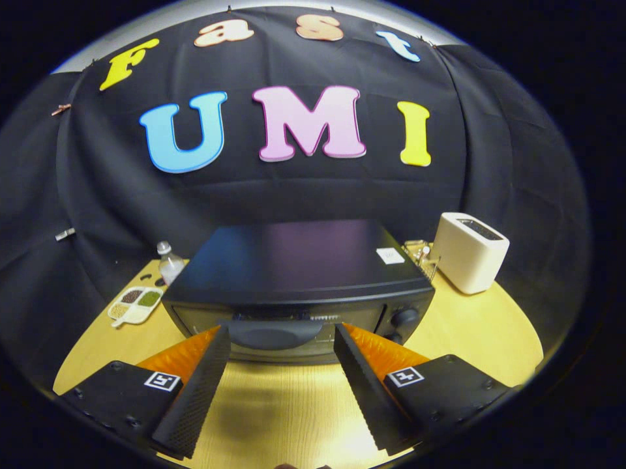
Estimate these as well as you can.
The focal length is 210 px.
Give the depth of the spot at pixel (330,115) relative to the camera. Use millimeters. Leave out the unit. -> 631
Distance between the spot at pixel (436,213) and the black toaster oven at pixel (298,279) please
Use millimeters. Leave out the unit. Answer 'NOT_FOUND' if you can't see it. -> 869
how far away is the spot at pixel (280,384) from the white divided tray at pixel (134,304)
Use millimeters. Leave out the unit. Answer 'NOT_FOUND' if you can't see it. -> 433
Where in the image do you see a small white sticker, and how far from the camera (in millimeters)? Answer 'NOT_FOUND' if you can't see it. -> (391,255), 280 mm
